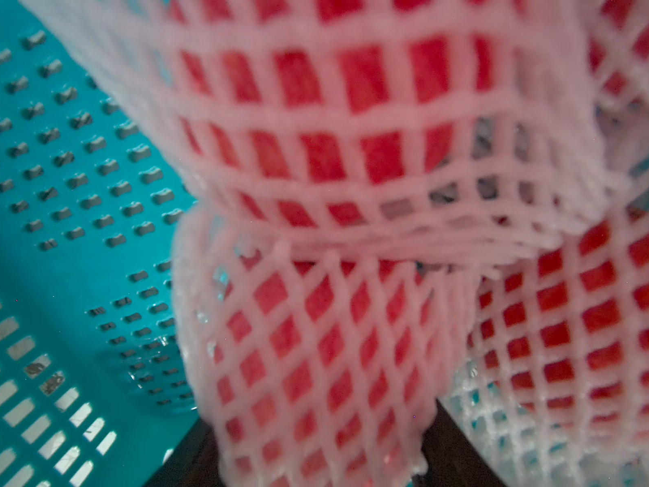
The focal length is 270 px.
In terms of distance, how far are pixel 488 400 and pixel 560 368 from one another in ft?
0.08

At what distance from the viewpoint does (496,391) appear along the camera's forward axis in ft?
0.29

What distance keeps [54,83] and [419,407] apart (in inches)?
6.24

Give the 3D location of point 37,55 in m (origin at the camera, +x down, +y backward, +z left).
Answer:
(-0.064, -0.098, 0.106)

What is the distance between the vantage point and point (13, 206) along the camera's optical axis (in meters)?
0.12

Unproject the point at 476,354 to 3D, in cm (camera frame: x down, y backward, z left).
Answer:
(3.4, -9.1, -5.0)

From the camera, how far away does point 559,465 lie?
8.5 cm

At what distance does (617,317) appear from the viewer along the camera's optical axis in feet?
0.21

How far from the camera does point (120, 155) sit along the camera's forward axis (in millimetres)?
111

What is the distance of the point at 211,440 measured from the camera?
6.1cm

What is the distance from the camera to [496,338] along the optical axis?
8.4cm

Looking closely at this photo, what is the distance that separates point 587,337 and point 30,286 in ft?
0.69

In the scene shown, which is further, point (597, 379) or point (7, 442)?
point (7, 442)

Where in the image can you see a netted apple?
(319,337)

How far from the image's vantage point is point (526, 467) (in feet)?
0.29

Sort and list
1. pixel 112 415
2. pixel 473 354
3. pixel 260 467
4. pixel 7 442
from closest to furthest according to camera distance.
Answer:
pixel 260 467 < pixel 473 354 < pixel 7 442 < pixel 112 415

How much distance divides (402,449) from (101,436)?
6.44 inches

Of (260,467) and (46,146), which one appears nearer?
(260,467)
